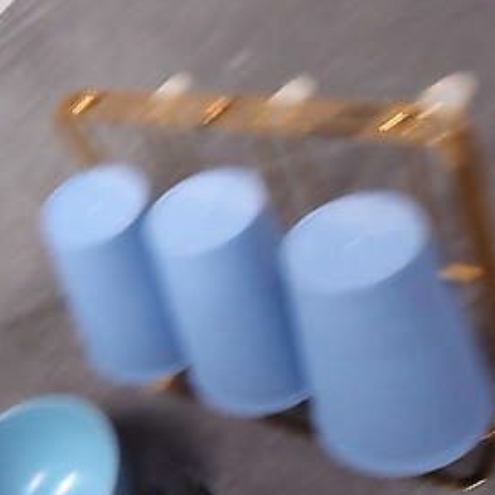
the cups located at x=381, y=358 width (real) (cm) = 7
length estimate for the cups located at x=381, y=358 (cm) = 12
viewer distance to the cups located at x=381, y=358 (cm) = 32
